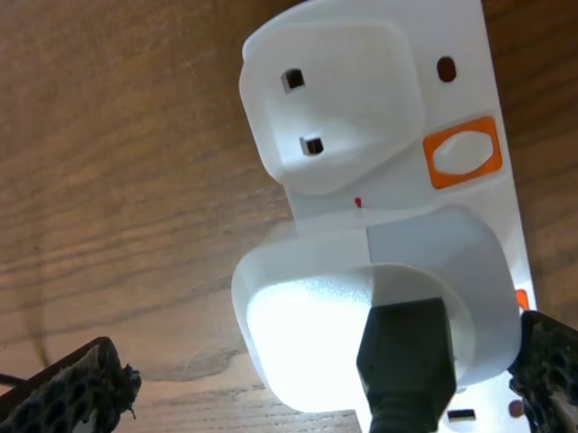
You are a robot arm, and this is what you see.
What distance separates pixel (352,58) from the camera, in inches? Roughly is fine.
Estimated at 4 inches.

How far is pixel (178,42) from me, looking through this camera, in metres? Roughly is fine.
I'd say 0.14 metres.

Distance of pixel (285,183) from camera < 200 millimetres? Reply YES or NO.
YES

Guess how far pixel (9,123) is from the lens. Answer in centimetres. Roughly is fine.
17 centimetres from the camera.

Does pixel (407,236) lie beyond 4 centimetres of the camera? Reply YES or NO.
YES

